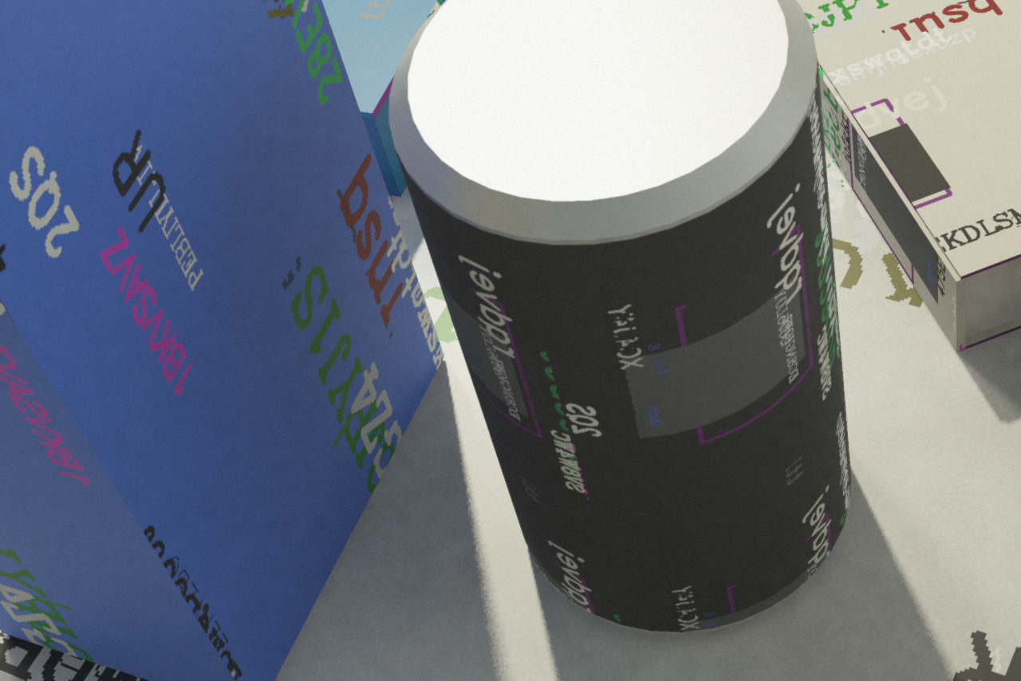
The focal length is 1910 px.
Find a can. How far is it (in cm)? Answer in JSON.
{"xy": [640, 289], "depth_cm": 28.1}
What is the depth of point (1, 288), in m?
0.271
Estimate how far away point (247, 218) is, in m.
0.329
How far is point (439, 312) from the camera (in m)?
0.425
